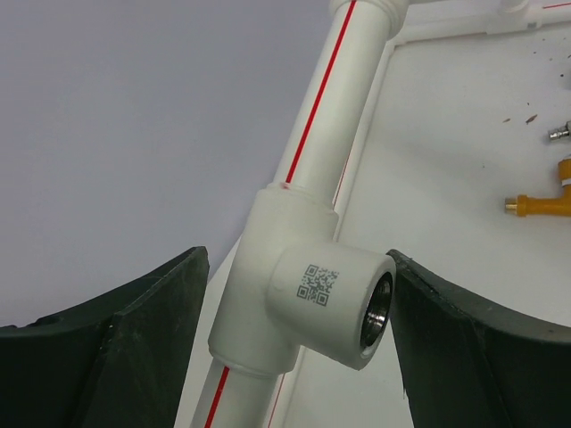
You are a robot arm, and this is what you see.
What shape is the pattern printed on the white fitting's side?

The printed pattern is roughly square.

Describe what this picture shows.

A close view of white pipes with red stripes joined by a white fitting, with black gripper fingers on either side and a few small metal and yellow parts on a pale surface.

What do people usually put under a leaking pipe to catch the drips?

A bucket

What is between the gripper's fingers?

A white pipe fitting with a round opening is between the two black fingers.

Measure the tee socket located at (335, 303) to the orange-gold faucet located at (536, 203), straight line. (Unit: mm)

About 411 mm apart.

